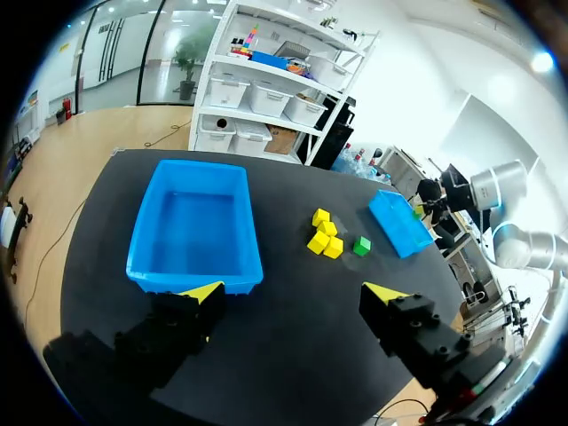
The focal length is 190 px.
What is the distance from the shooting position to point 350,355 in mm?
240

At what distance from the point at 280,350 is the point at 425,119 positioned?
337.8cm

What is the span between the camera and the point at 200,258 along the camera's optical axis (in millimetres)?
258

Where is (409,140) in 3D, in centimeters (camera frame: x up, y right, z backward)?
(123.0, 188.0, -239.4)

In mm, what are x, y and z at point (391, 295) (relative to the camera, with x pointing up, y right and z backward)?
(-41, 52, -81)

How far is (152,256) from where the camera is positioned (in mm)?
219

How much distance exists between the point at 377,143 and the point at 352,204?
89.73 inches

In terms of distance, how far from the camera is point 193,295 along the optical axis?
7.6 cm

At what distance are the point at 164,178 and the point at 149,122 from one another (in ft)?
7.368

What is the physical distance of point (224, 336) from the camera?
198mm

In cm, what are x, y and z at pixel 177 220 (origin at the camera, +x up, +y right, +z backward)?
(-0.6, -20.2, -28.2)

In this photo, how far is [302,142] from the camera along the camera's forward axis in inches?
75.45

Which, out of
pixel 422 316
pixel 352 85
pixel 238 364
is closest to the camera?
pixel 422 316

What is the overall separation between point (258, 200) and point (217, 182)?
0.332 ft

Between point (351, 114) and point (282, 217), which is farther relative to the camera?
point (351, 114)

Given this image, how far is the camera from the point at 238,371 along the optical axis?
0.171 meters

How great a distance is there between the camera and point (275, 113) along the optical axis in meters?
1.310

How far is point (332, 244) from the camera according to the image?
1.193ft

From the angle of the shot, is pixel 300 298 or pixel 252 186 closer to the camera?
pixel 300 298

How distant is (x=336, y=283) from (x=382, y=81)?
248.1 centimetres

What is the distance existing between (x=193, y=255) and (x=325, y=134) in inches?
63.26

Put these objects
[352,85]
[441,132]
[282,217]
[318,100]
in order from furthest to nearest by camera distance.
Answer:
[441,132]
[318,100]
[352,85]
[282,217]

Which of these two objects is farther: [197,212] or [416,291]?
[416,291]
